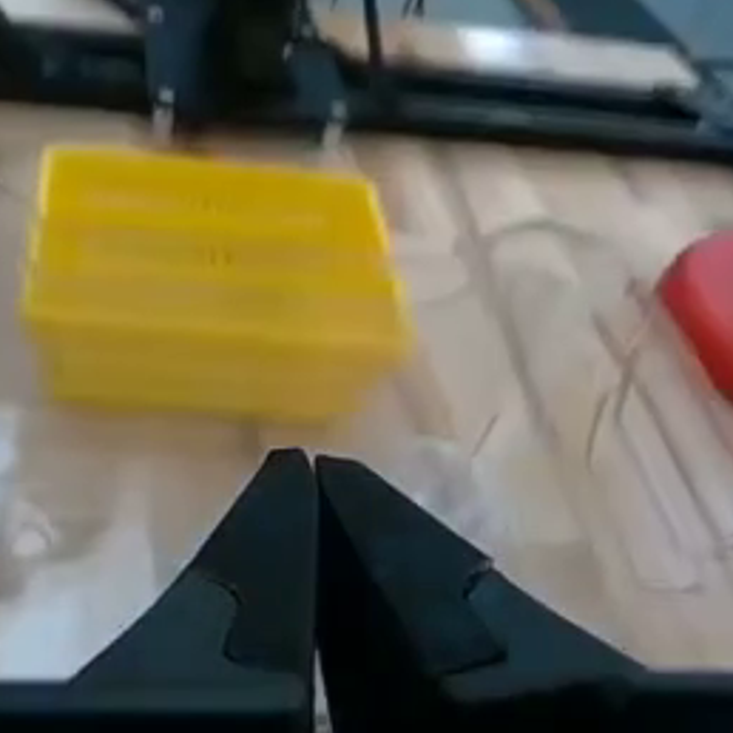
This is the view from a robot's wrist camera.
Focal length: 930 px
The real-world width of the yellow basket is close to 15.0cm.
The yellow basket is at a depth of 40.3cm.
